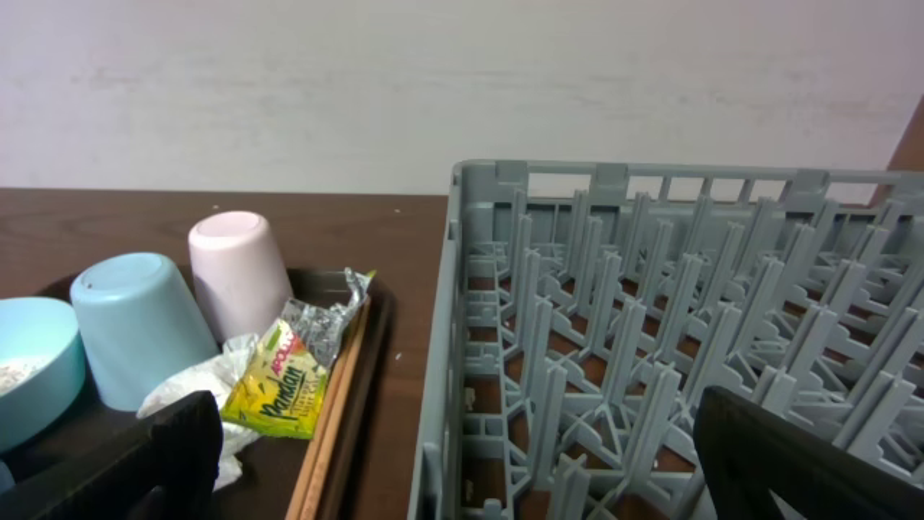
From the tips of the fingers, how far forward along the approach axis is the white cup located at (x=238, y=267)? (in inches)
8.9 inches
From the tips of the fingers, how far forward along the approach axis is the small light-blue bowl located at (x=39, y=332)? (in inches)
8.2 inches
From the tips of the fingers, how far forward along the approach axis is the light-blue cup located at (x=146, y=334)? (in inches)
6.5 inches
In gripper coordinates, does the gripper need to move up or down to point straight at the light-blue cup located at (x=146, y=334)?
down
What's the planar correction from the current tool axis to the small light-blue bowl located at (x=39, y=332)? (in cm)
30.3 centimetres to the left, then 11.7 centimetres down
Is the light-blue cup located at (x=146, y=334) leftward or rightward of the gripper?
left
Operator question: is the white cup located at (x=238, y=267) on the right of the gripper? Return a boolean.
false
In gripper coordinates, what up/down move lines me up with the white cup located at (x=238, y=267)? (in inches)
2.9 inches down
